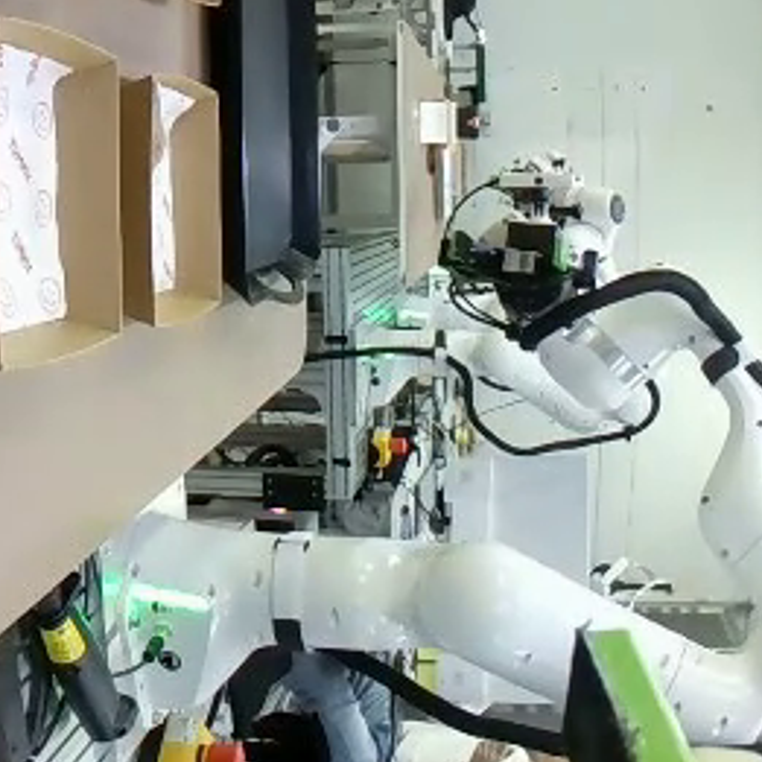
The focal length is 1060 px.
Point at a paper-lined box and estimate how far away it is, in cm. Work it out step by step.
Location: (30, 258)
Endpoints: (25, 21), (31, 362)
Span in pixels = √((31 − 25)² + (362 − 21)²) = 341 px
True span ≈ 15.7 cm
Depth = focal length × true span ÷ span in pixels = 1060 × 15.7 ÷ 341 = 48.8 cm
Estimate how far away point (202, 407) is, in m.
0.77
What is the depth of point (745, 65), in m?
4.54
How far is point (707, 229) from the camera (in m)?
4.69
